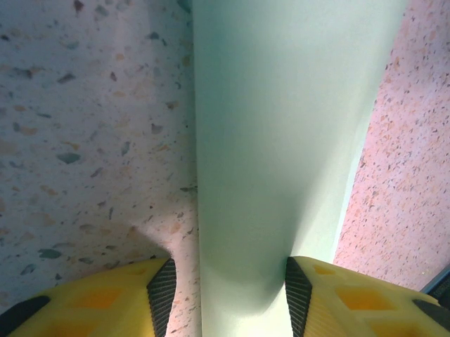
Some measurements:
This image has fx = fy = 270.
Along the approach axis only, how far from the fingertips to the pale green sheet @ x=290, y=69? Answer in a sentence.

In the gripper's forward direction, the gap from the tips to the pale green sheet @ x=290, y=69 measures 18 mm.

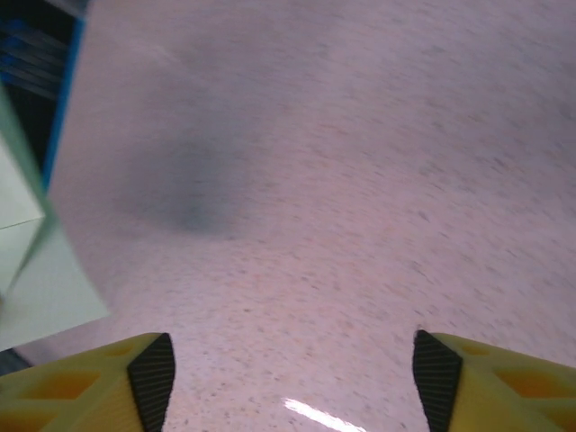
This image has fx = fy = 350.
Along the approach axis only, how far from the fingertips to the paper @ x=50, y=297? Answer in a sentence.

In the gripper's forward direction, the gap from the tips to the paper @ x=50, y=297 measures 121 mm.

